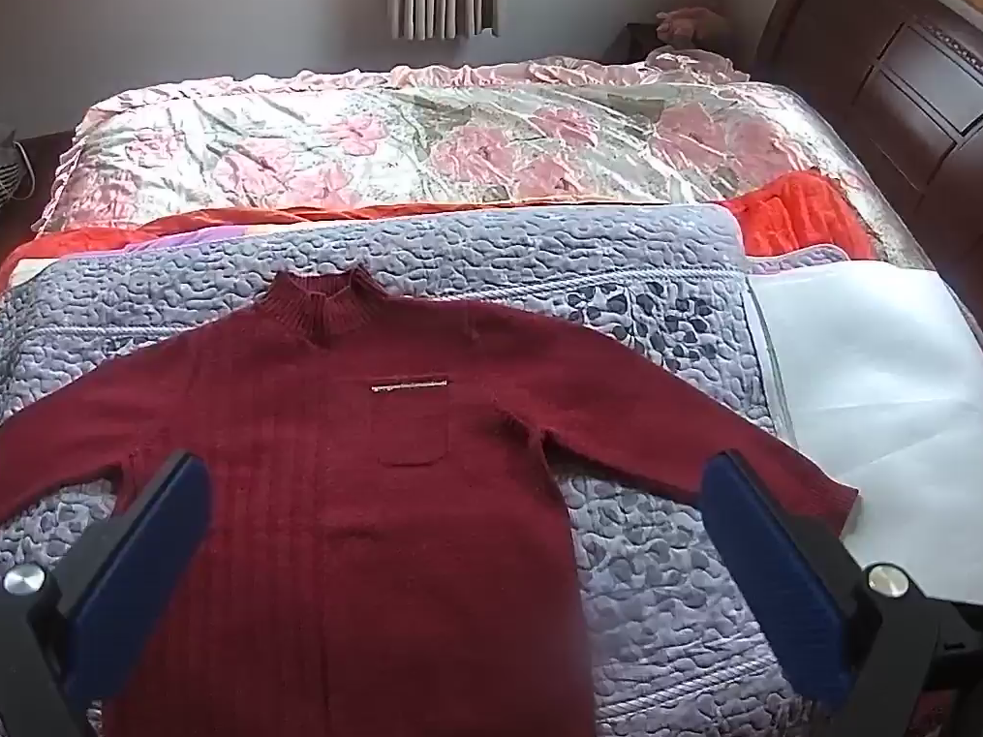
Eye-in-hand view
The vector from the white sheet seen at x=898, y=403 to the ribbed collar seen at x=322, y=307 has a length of 75.7 cm.
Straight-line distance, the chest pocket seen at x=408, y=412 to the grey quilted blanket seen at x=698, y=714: 44.3 cm.
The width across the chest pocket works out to 8.8 cm.
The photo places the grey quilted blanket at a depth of 42.0 cm.
